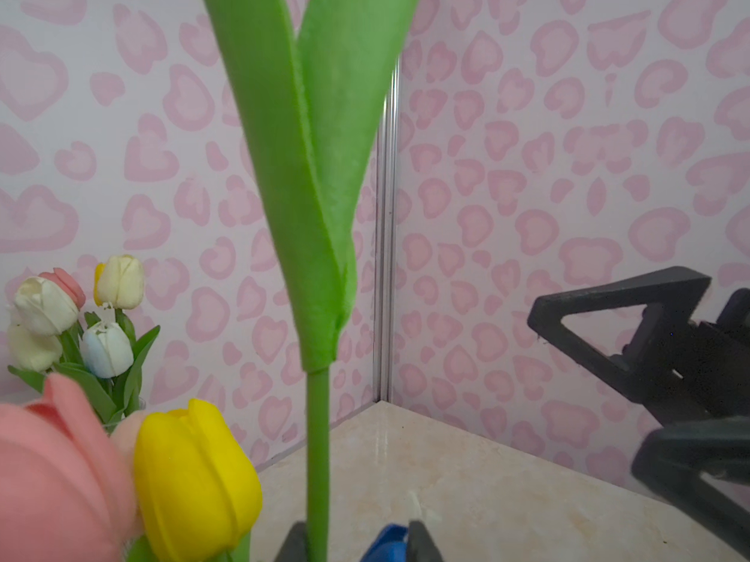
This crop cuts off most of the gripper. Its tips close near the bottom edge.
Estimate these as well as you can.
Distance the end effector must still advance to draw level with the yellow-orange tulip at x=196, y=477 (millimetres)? Depth-wise, along the approach, the yellow-orange tulip at x=196, y=477 lies in front of the fingers by 24 millimetres.
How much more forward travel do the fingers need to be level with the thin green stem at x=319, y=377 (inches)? Along where the gripper points, the separation between its tips and the thin green stem at x=319, y=377 is 0.3 inches.
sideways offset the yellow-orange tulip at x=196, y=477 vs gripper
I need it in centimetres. Measured sideways from the fingers, the position of the yellow-orange tulip at x=196, y=477 is 4.5 centimetres left.
